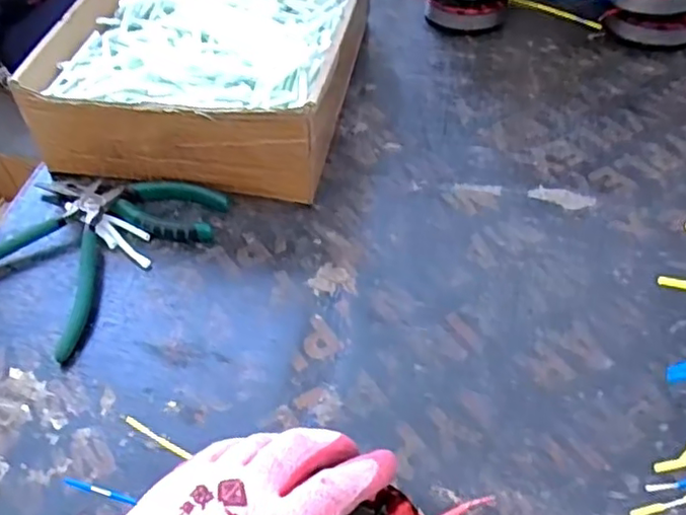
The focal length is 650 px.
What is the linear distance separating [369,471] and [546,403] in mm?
143

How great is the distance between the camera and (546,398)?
0.398 metres

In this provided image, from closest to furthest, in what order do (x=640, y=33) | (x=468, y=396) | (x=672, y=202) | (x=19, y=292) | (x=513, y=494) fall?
(x=513, y=494), (x=468, y=396), (x=19, y=292), (x=672, y=202), (x=640, y=33)

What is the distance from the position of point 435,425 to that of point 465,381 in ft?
0.118

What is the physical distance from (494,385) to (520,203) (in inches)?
6.51

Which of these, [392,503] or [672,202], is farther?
[672,202]

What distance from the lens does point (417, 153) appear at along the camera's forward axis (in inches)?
21.80

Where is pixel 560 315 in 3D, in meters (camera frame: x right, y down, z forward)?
(0.140, 0.037, 0.440)

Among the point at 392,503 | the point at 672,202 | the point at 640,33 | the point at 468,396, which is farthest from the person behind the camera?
the point at 640,33

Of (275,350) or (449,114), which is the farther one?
(449,114)

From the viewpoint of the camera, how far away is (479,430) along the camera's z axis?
38.6 centimetres

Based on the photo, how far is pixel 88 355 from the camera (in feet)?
1.350

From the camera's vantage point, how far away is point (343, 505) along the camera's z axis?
285mm

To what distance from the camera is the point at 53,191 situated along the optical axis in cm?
50.0

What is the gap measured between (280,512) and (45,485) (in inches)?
6.48

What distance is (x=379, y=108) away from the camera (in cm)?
59.7

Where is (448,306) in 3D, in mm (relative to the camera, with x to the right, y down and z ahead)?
(69, 32, 442)

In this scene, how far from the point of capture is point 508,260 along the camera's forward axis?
1.541 ft

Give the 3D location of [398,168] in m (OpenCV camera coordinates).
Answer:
(0.045, -0.074, 0.540)

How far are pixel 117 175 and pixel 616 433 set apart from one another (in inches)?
15.58

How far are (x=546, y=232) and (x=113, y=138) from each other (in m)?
0.332

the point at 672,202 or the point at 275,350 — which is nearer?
the point at 275,350

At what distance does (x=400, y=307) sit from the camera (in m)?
0.442
